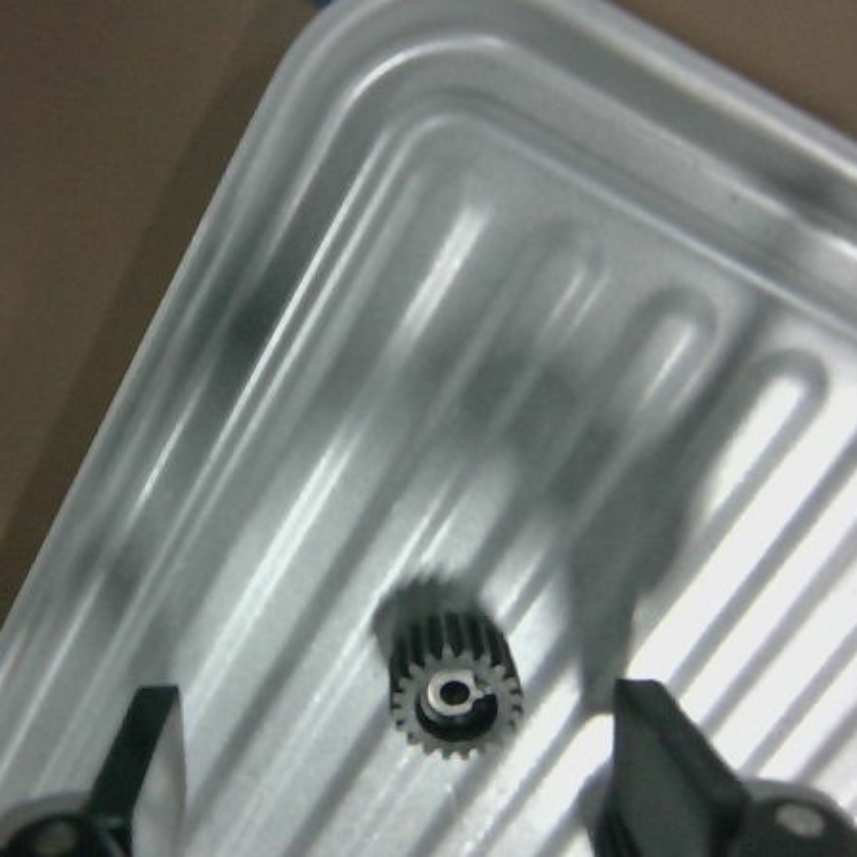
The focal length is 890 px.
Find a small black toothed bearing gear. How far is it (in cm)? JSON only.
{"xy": [454, 685], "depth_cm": 14.9}
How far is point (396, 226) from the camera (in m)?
0.135
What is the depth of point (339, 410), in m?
0.143
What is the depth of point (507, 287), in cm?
13.7
